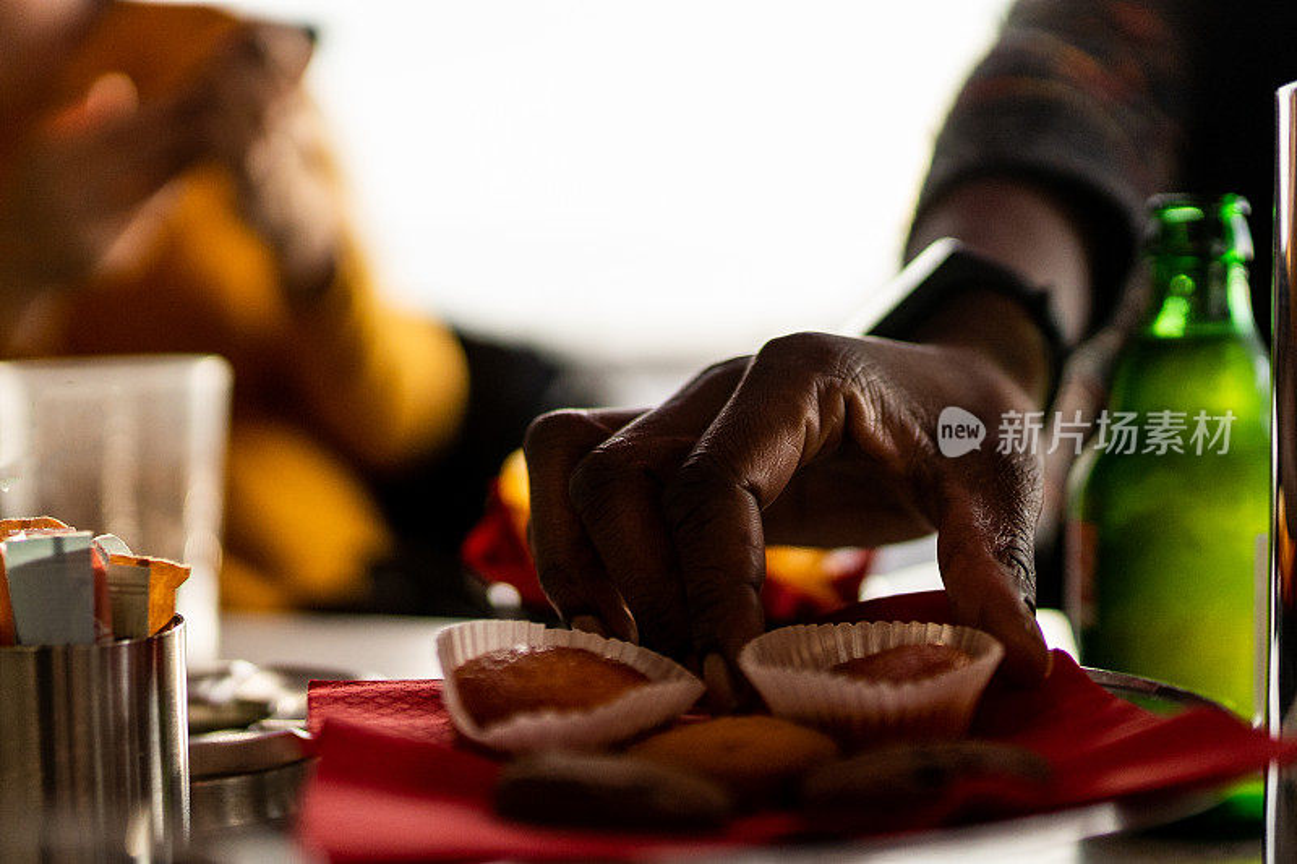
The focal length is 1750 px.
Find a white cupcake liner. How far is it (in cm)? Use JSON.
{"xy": [573, 722], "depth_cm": 41.2}
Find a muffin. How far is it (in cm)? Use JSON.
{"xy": [556, 686], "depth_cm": 44.5}
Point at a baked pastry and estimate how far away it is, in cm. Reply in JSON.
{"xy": [915, 780], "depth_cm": 36.7}
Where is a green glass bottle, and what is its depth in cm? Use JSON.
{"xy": [1179, 472], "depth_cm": 54.7}
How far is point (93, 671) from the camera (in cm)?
40.3
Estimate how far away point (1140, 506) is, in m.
0.56
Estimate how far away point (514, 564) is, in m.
0.63
